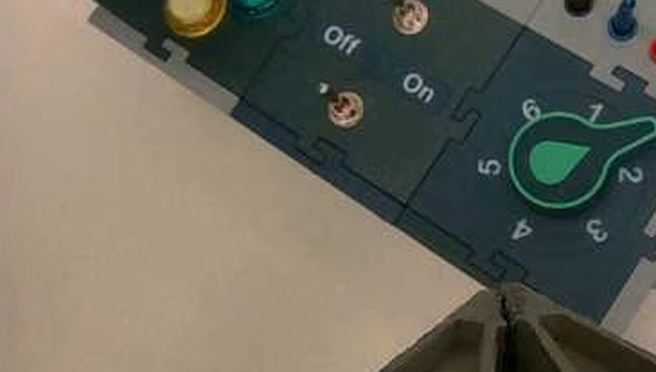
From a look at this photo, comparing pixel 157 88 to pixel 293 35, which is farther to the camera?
pixel 157 88

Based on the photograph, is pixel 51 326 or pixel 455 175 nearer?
pixel 455 175

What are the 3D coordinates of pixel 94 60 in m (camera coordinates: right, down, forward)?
(-0.149, -0.082, 0.529)

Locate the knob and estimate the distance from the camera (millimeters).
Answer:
(577, 157), 307 millimeters

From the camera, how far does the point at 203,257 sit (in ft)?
1.554

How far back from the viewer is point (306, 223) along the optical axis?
1.497 ft

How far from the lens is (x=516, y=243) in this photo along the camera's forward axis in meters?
0.329

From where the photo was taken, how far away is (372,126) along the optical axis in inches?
14.26

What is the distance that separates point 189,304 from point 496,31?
0.803ft

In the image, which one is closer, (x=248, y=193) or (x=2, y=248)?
(x=248, y=193)

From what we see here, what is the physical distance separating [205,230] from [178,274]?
0.030 m

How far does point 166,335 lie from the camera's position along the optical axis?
0.472 m

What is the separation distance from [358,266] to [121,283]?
0.491 ft

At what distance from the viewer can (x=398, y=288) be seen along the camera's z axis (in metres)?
0.430

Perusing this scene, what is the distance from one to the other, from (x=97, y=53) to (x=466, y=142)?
0.287 m

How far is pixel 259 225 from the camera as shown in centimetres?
46.6

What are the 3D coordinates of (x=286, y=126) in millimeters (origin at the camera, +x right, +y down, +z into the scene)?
(-18, -29, 376)

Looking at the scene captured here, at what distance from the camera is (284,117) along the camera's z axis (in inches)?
14.86
